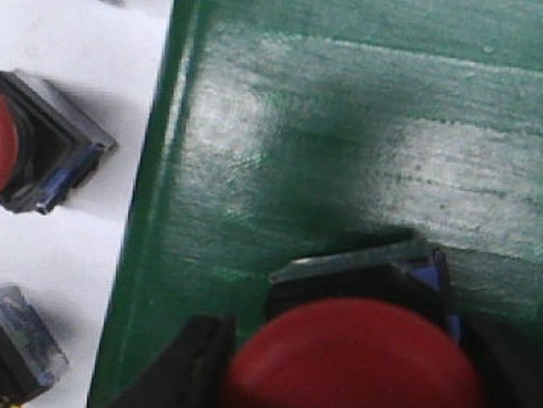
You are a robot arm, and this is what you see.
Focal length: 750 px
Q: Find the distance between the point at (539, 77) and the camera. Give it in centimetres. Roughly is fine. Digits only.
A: 17
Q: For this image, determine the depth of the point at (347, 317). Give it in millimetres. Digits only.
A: 104
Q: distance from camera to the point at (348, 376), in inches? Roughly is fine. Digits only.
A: 4
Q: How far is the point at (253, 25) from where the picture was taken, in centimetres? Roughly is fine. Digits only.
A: 18
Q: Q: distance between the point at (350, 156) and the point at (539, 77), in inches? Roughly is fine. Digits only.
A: 2
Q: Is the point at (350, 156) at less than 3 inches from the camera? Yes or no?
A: no
